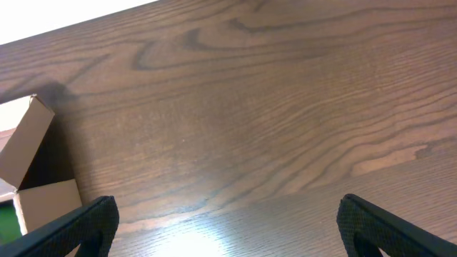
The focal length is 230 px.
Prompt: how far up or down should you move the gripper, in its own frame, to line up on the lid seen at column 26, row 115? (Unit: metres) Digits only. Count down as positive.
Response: 0.042

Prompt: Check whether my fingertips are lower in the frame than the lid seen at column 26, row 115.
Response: yes

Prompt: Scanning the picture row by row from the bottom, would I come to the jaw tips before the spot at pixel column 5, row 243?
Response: no

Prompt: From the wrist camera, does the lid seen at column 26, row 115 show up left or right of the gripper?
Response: left

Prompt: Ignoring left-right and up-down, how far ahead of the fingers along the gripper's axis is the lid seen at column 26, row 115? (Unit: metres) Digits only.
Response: 0.213

